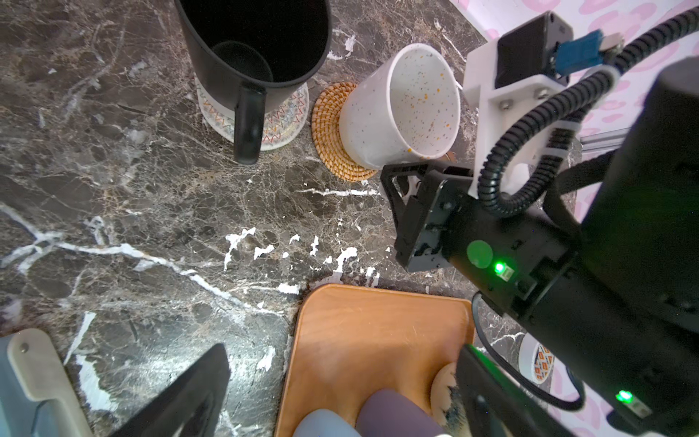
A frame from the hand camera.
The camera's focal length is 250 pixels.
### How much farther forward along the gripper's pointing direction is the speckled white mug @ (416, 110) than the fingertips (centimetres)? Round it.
23 centimetres

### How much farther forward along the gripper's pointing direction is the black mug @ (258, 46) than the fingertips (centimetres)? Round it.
20 centimetres

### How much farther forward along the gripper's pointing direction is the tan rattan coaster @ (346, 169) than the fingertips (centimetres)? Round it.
22 centimetres

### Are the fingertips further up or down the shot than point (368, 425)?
Up

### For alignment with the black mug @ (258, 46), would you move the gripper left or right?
Left

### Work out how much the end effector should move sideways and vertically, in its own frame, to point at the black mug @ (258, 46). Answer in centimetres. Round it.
Left 7 centimetres; up 12 centimetres

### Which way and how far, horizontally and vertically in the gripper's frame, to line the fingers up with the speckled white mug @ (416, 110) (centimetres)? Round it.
Right 9 centimetres; up 7 centimetres

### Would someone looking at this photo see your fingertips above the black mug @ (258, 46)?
No

